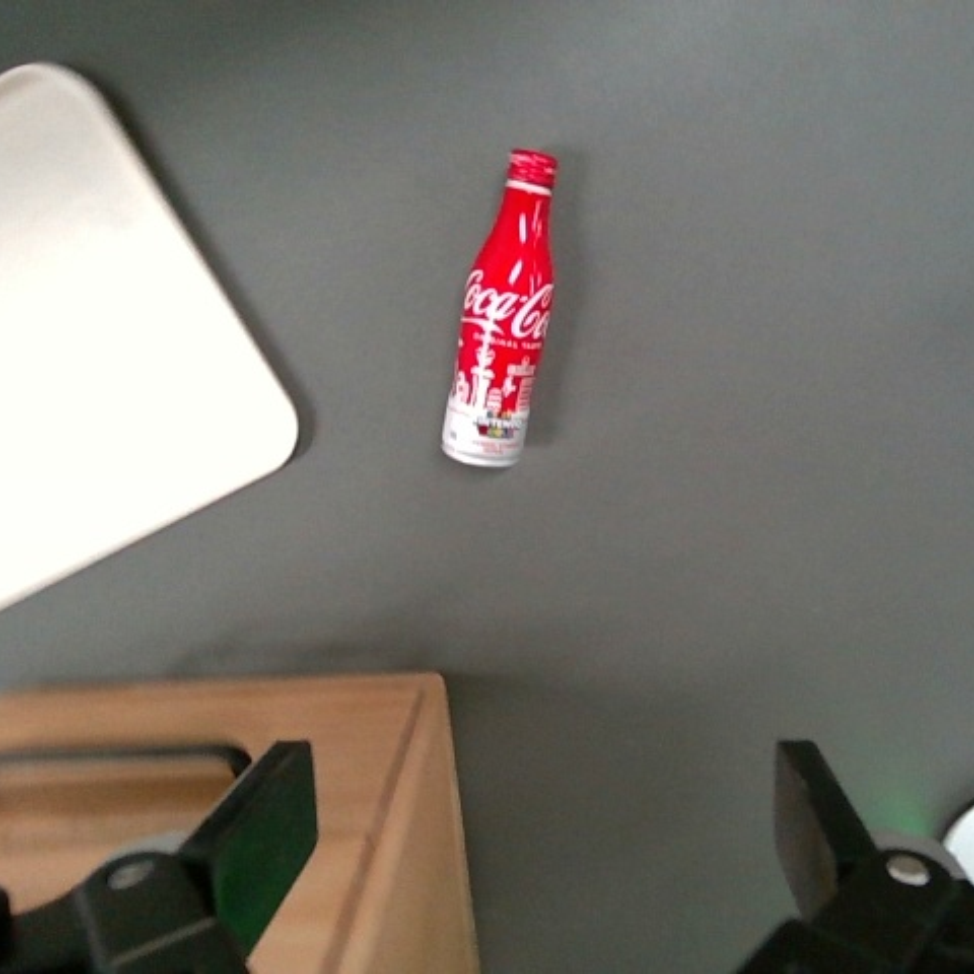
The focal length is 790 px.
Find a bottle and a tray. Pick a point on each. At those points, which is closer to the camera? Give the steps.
Bottle: pixel (502, 315), depth ≈ 44.9 cm
Tray: pixel (67, 345), depth ≈ 49.5 cm
Depths: 44.9 < 49.5
Answer: bottle
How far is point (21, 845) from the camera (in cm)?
42.0
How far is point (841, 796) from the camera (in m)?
0.118
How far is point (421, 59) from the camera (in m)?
0.453
